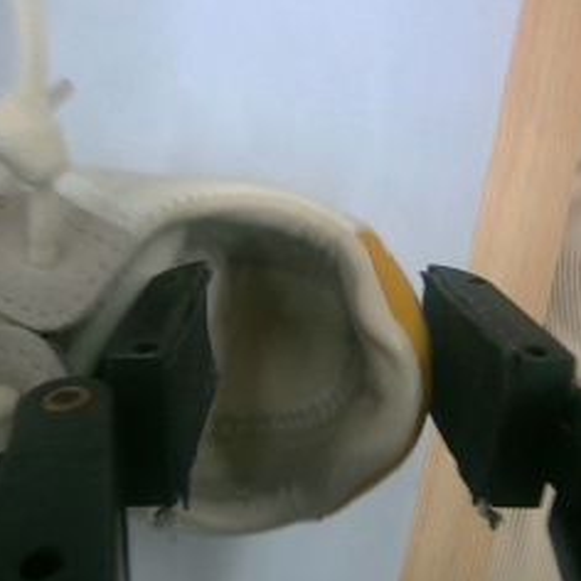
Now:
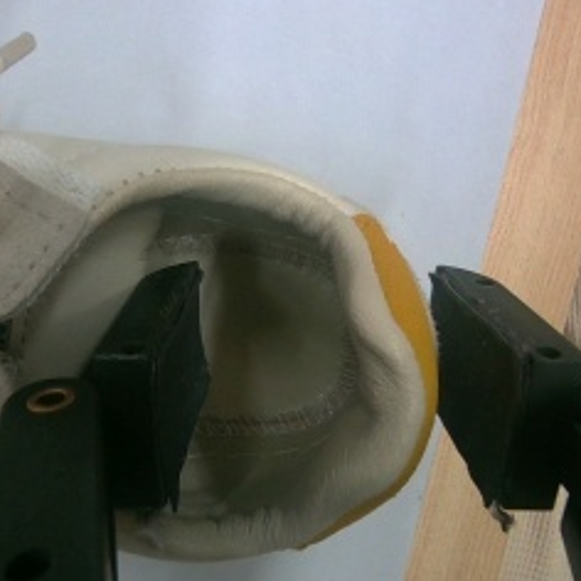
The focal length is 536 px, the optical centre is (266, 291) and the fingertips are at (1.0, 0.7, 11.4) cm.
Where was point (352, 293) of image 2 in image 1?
[357, 297]
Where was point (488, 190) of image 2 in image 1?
[470, 204]
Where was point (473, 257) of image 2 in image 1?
[458, 263]
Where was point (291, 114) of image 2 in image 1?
[290, 136]
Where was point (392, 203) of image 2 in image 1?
[383, 215]
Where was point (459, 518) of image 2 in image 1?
[451, 505]
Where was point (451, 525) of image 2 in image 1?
[444, 515]
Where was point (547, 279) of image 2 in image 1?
[525, 285]
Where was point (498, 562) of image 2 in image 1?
[486, 560]
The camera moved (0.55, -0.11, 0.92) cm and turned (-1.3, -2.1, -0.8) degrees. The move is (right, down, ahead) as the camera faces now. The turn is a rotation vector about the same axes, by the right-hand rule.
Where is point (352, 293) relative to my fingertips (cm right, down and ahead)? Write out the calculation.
Match in image 1: (357, 297)
Lens distortion: small
Without the rotation = (357, 297) rotated by (1.3, 2.1, 0.8) degrees = (377, 286)
Parallax in x = 377 - 352 = 25 px
Pixels from centre = 377 - 266 = 111 px
Depth = (focal length × move right - pixels from centre × move ahead) / parallax = (536 × 0.55 - 111 × 0.92) / 25 = (294.8 - 102.12) / 25 = 192.68 / 25 = 7.7 cm
Right of the camera = (x - centre x) × depth / focal length = (352 - 266) × 7.7 / 536 = 1.2 cm
Down from the camera = (y - centre y) × depth / focal length = (293 - 291) × 7.7 / 536 = 0.0 cm
Offset = (right, down, depth) - fingertips = (1.2, 0.0, 7.7) - (1.0, 0.7, 11.4) = (0.2, -0.7, -3.7) cm
Between the fingers? maybe
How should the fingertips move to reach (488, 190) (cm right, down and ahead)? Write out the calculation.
Match in image 1: (470, 204)
Lens distortion: small
Without the rotation = (470, 204) rotated by (1.3, 2.1, 0.8) degrees = (495, 193)
Parallax in x = 495 - 488 = 7 px, too small to triangulate
Estimated depth ≈ 14.0 cm
Right of the camera = (x - centre x) × depth / focal length = (488 - 266) × 14.0 / 536 = 5.8 cm
Down from the camera = (y - centre y) × depth / focal length = (190 - 291) × 14.0 / 536 = -2.6 cm
Offset = (right, down, depth) - fingertips = (5.8, -2.6, 14.0) - (1.0, 0.7, 11.4) = (4.8, -3.3, 2.6) cm
Between the fingers? no
